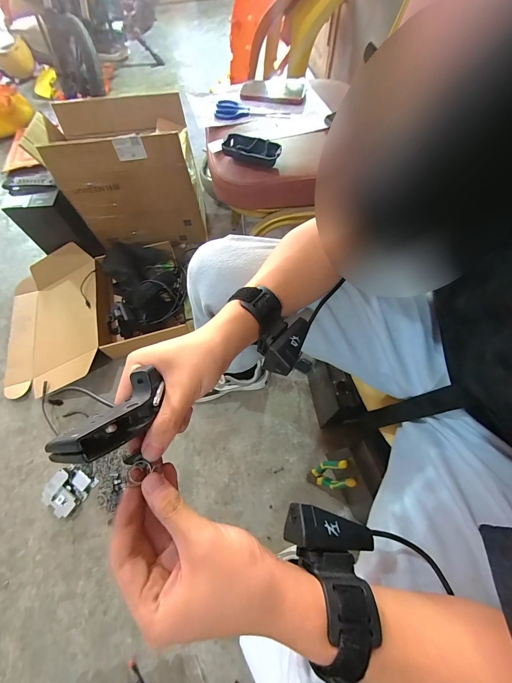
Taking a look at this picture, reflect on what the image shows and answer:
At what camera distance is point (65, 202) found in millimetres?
777

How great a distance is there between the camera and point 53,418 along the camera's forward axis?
0.771 m

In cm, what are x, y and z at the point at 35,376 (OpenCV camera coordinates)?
(-61.6, 9.8, 79.7)

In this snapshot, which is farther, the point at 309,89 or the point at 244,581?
the point at 309,89

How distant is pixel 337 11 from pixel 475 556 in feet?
3.953

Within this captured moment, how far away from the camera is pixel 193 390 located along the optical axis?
227 mm

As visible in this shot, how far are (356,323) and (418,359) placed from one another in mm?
104

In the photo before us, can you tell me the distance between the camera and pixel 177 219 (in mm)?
909

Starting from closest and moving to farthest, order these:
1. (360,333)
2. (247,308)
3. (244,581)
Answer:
(244,581) < (247,308) < (360,333)

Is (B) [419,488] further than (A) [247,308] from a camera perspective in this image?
Yes

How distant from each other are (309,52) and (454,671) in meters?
1.157

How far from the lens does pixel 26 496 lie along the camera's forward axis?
2.248 ft

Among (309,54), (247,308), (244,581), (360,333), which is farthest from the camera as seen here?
(309,54)

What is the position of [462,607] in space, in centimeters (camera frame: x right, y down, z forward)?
(15.7, 20.3, 21.8)

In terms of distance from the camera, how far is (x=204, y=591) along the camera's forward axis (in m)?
0.174

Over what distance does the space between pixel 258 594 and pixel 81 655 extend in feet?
2.359

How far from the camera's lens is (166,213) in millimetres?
881

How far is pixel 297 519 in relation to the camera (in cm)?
23.8

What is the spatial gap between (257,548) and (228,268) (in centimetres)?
27.6

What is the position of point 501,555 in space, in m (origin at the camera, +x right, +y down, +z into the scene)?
(0.215, 0.188, 0.251)

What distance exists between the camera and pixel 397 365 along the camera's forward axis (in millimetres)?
405

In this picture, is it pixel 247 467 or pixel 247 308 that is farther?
pixel 247 467

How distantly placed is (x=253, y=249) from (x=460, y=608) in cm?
38.1
